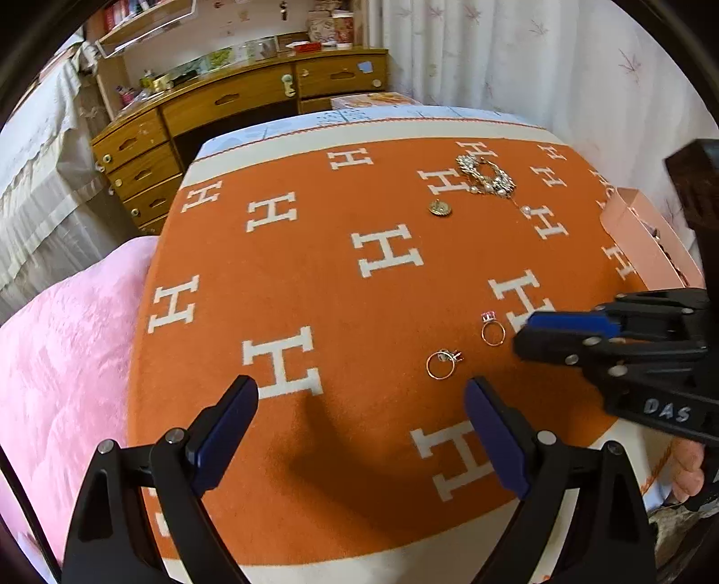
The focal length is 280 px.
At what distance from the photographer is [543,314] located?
13.8cm

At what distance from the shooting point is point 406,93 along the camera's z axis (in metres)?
0.772

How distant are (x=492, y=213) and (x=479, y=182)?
0.045 meters

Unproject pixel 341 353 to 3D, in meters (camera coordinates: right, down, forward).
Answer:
(-0.010, 0.029, 0.161)

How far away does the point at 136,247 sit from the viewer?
41.5 centimetres

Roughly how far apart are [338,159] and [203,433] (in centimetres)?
29.5

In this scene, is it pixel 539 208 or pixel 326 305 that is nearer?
pixel 326 305

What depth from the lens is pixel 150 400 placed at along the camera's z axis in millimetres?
142

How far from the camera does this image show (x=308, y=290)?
0.186m

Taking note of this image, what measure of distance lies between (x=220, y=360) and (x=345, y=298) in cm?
9.2

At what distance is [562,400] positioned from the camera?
0.135 m

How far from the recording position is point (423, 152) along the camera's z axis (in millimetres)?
289

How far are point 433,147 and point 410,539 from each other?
383 millimetres

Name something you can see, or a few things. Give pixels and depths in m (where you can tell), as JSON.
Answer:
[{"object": "white curtain", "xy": [516, 57]}, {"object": "pink stone", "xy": [492, 330], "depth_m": 0.165}, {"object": "pink quilt", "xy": [59, 360]}, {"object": "pink tray", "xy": [648, 242]}, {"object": "small gold brooch", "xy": [439, 208], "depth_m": 0.225}, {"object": "orange H-patterned blanket", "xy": [314, 270], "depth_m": 0.195}]

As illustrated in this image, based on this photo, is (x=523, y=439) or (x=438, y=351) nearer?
(x=523, y=439)

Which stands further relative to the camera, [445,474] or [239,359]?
[239,359]

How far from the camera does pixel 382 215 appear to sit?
0.738 ft

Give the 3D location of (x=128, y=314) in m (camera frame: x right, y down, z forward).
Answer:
(-0.380, 0.016, 0.340)
